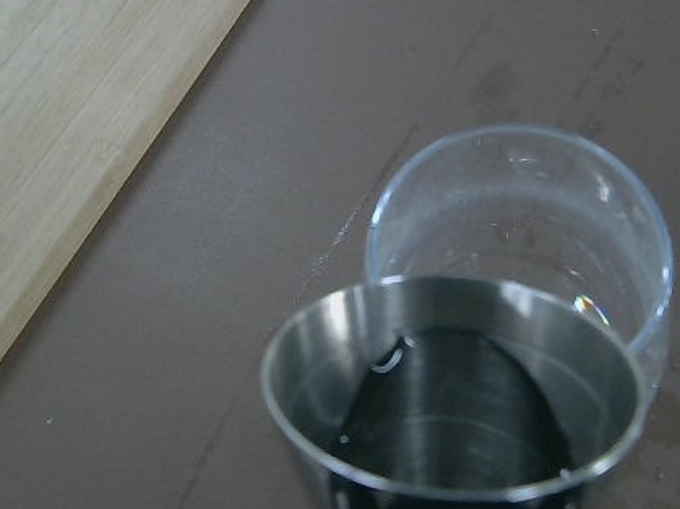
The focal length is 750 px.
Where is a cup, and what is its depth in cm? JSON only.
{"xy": [451, 412], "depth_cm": 20.1}
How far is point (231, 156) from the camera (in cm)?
41.4
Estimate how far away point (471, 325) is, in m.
0.204
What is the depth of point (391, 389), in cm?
20.4
